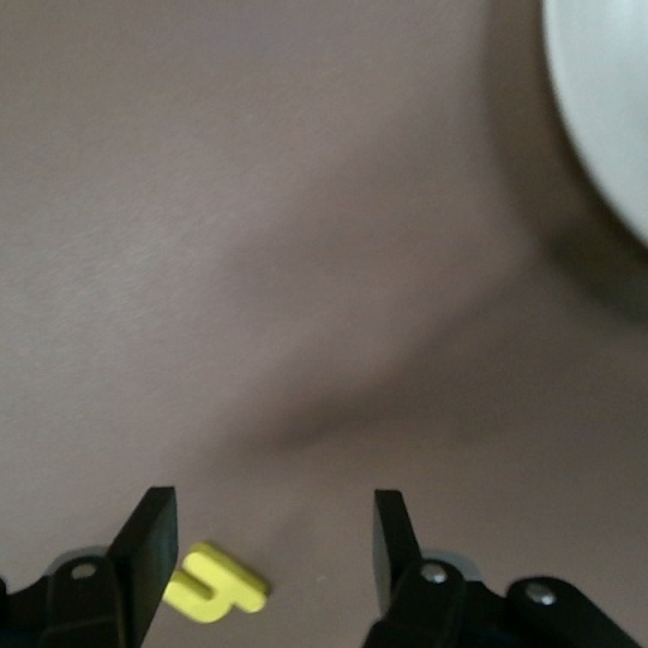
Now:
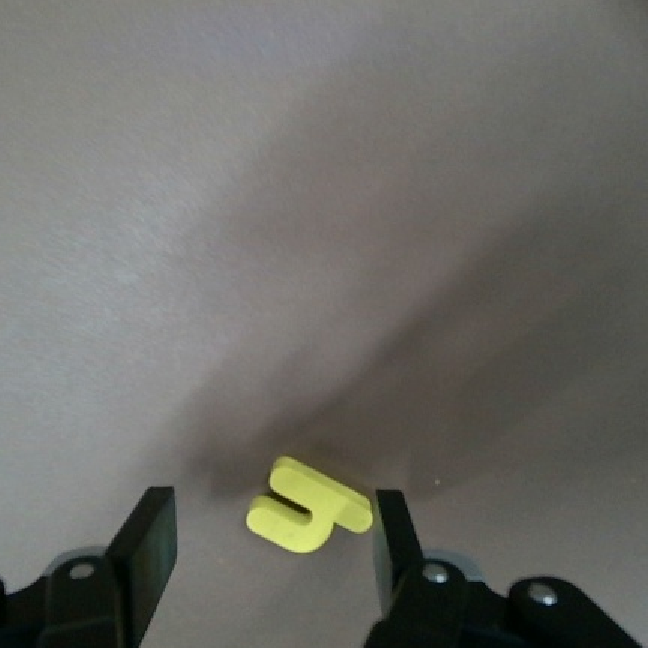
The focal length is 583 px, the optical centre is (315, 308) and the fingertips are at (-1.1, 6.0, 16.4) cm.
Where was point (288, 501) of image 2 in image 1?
[197, 579]
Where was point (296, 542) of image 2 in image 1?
[199, 613]
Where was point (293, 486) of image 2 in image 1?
[202, 567]
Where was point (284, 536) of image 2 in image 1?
[191, 607]
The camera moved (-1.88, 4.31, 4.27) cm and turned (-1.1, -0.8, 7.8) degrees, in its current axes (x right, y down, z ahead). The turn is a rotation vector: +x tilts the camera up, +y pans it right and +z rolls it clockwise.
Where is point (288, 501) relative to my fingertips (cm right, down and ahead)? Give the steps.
Match in image 1: (197, 579)
Lens distortion: small
Corrected for the turn = (197, 579) rotated by (1.1, 0.8, -7.8) degrees = (243, 578)
Shift in y = 578 - 501 = 77 px
Pixels from centre = 578 - 308 = 270 px
Depth = (focal length × move down - pixels from centre × move ahead) / shift = (583 × 4.31 - 270 × 4.27) / 77 = (2512.73 - 1152.9) / 77 = 1359.83 / 77 = 17.7 cm
Right of the camera = (x - centre x) × depth / focal length = (288 - 315) × 17.7 / 583 = -0.8 cm
Down from the camera = (y - centre y) × depth / focal length = (501 - 308) × 17.7 / 583 = 5.9 cm
Offset = (right, down, depth) - fingertips = (-0.8, 5.9, 17.7) - (-1.1, 6.0, 16.4) = (0.3, -0.1, 1.3) cm
Would closing now pinch that exact spot? maybe
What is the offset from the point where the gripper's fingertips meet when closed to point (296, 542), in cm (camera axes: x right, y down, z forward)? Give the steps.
Match in image 1: (199, 613)
Lens distortion: small
Corrected for the turn = (199, 613) rotated by (1.1, 0.8, -7.8) degrees = (250, 610)
Shift in y = 610 - 542 = 68 px
Pixels from centre = 610 - 308 = 302 px
Depth = (focal length × move down - pixels from centre × move ahead) / shift = (583 × 4.31 - 302 × 4.27) / 68 = (2512.73 - 1289.54) / 68 = 1223.19 / 68 = 18.0 cm
Right of the camera = (x - centre x) × depth / focal length = (296 - 315) × 18.0 / 583 = -0.6 cm
Down from the camera = (y - centre y) × depth / focal length = (542 - 308) × 18.0 / 583 = 7.2 cm
Offset = (right, down, depth) - fingertips = (-0.6, 7.2, 18.0) - (-1.1, 6.0, 16.4) = (0.5, 1.2, 1.6) cm
Would closing now pinch that exact spot? maybe
